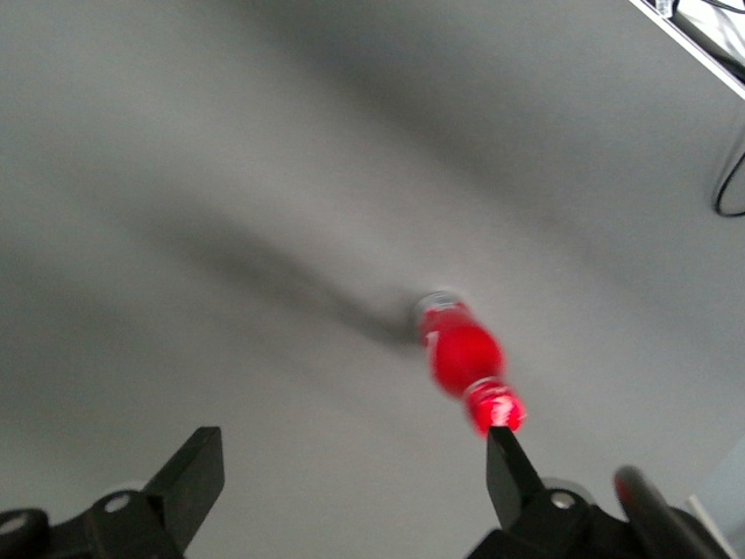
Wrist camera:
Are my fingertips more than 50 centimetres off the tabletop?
no
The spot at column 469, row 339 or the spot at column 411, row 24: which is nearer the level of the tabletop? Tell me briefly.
The spot at column 411, row 24 is lower.
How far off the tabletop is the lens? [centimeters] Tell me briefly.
The camera is at 40.2 centimetres.
